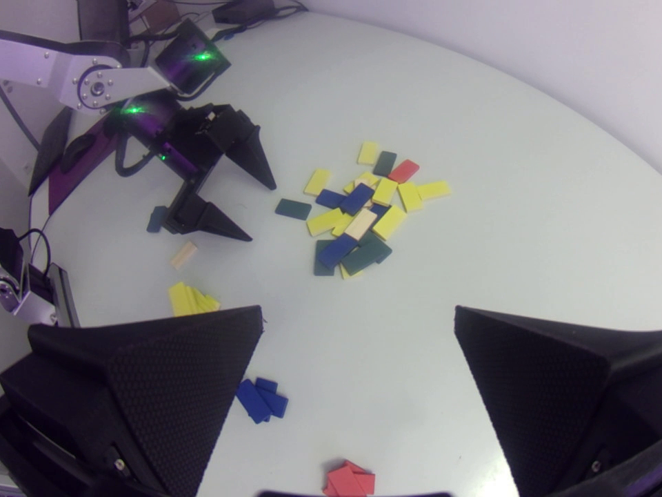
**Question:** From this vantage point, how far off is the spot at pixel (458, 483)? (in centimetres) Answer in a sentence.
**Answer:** Relative to the camera, the spot at pixel (458, 483) sits at a depth of 21.5 cm.

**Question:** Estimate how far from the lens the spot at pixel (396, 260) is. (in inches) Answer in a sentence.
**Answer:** Along the camera's viewing axis, the spot at pixel (396, 260) is 13.3 in out.

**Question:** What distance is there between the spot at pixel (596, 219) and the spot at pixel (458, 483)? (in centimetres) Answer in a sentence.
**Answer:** The actual distance between the spot at pixel (596, 219) and the spot at pixel (458, 483) is close to 37.5 cm.

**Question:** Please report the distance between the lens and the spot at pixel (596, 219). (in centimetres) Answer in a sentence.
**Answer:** From the viewpoint of this photo, the spot at pixel (596, 219) is 31.9 cm away.

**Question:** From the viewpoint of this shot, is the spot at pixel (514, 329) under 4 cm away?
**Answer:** nope

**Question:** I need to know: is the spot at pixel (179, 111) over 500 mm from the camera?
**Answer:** nope

